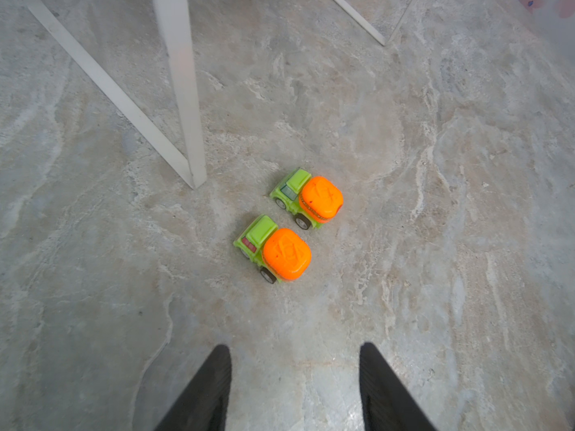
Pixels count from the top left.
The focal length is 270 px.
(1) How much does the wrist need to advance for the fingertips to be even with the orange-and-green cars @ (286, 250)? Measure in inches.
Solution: 3.1 inches.
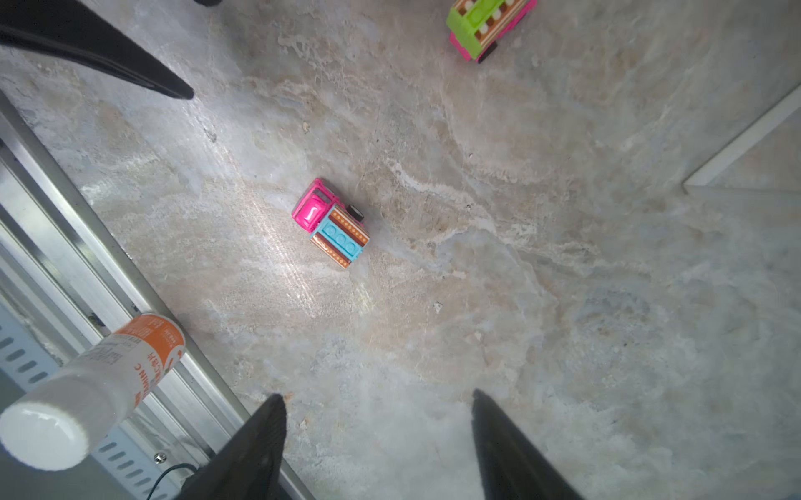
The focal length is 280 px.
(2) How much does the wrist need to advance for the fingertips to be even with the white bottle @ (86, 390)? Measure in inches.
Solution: 1.6 inches.
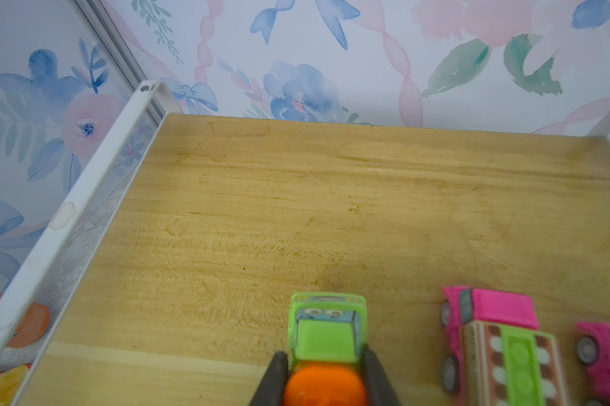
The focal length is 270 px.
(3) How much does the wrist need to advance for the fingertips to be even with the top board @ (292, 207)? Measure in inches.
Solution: 2.8 inches.
